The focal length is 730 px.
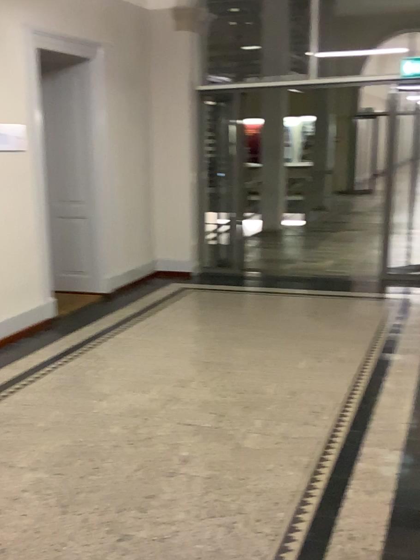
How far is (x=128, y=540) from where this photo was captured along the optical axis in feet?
9.58

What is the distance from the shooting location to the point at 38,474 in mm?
3495

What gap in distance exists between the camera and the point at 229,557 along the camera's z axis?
2.81 m

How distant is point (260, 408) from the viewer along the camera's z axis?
4371 mm

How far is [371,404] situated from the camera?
14.5ft

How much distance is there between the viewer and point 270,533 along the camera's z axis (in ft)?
9.83

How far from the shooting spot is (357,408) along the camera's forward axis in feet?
14.3

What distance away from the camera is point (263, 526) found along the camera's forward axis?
3.05m
